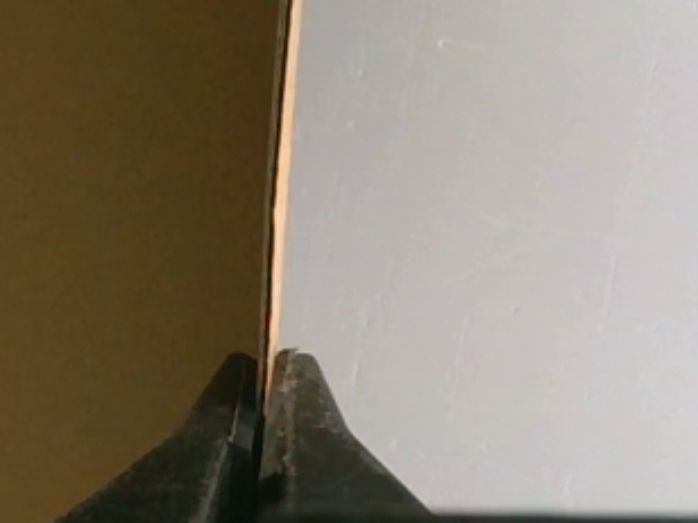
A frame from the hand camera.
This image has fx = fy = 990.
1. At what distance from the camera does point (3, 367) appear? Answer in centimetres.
Close to 18.2 cm.
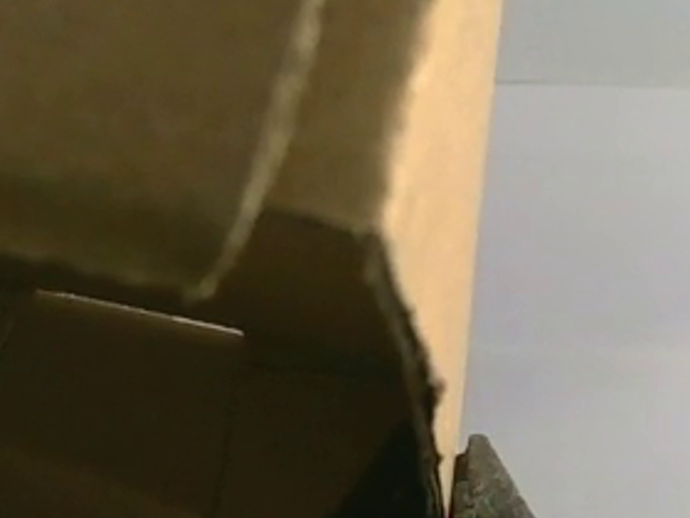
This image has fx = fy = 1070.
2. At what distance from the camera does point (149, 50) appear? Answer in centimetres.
Close to 6.4 cm.
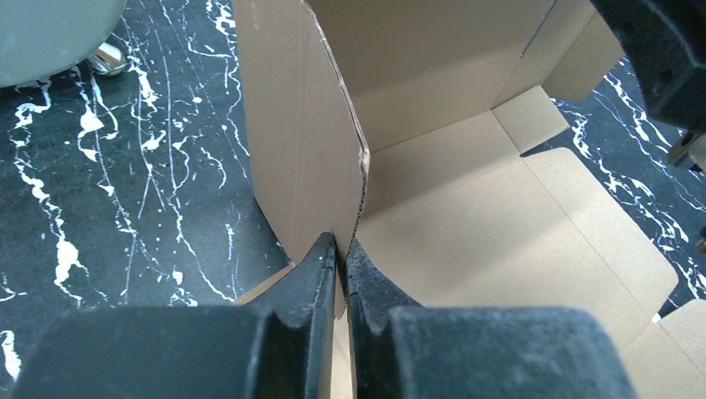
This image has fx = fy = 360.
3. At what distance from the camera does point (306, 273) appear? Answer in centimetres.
Close to 10.5 cm.
